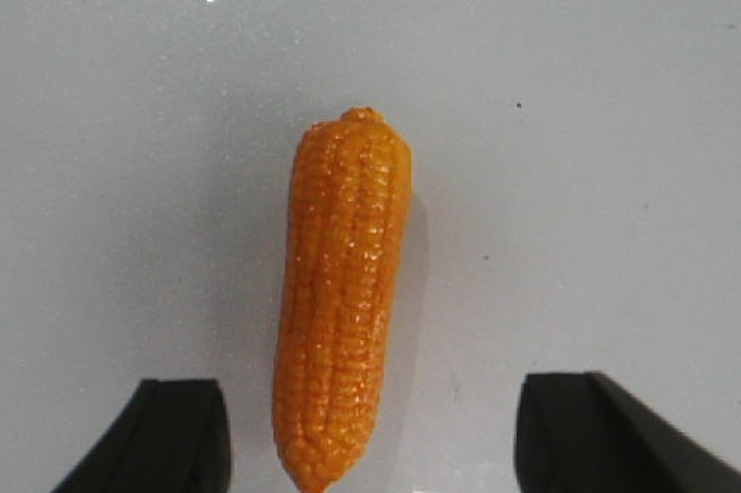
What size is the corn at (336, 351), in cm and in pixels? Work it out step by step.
Physical span ≈ 13.6 cm
Edges: (325, 489), (357, 109)
Apparent span = sqrt((357 - 325)^2 + (489 - 109)^2) = 381 px
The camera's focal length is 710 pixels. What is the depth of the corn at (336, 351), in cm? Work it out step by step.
Distance from the camera = focal length * physical span / apparent span = 710 * 13.6 / 381 = 25.3 cm
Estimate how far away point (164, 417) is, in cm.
9.9
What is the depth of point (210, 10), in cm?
30.1
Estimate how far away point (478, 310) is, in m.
0.28
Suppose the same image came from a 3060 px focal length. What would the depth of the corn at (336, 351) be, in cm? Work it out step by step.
Distance from the camera = focal length * physical span / apparent span = 3060 * 13.6 / 381 = 109.2 cm
